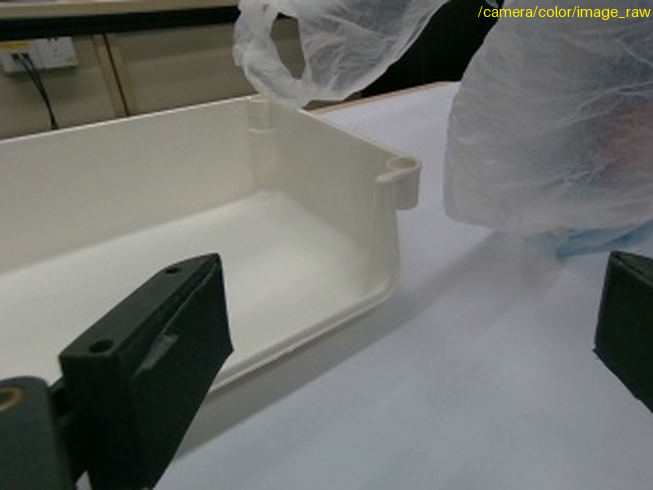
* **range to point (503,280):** 276 mm.
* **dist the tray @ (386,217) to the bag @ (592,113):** 105 mm.
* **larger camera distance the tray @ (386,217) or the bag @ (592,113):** The tray.
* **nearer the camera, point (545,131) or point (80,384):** Point (80,384).
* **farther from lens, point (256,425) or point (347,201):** Point (347,201).
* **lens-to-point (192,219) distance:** 364 mm.
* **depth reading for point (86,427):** 66 mm.
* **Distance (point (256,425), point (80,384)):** 152 mm.
